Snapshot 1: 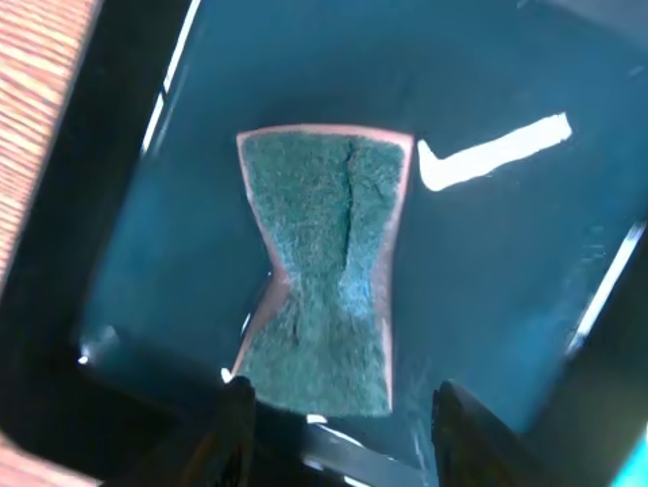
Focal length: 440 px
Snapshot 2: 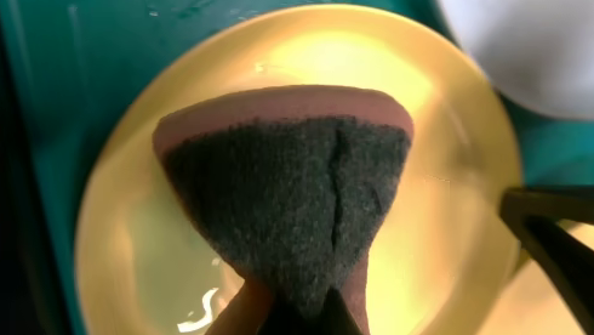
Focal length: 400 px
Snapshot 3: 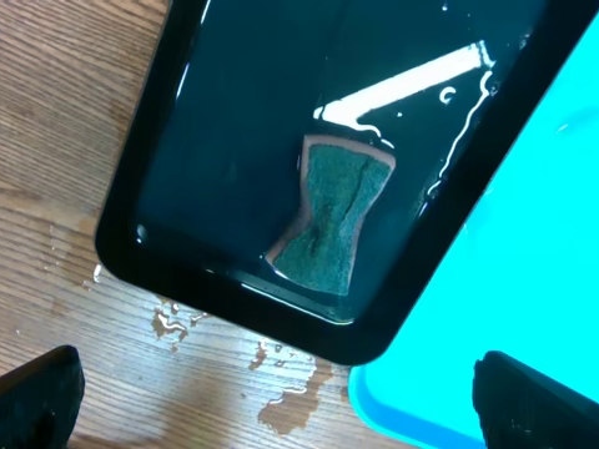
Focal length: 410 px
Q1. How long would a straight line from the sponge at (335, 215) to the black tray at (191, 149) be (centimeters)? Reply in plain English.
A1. Between the sponge at (335, 215) and the black tray at (191, 149), the distance is 10 cm.

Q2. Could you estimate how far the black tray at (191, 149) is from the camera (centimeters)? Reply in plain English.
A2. The depth of the black tray at (191, 149) is 25 cm.

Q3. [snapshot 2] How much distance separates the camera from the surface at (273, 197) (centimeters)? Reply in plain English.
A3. The camera sees the surface at (273, 197) at a depth of 8 cm.

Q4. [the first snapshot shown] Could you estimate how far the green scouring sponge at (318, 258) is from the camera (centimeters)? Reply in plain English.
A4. Along the camera's viewing axis, the green scouring sponge at (318, 258) is 13 cm out.

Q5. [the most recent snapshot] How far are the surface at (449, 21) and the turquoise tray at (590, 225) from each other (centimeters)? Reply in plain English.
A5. The surface at (449, 21) and the turquoise tray at (590, 225) sit about 16 cm from each other.

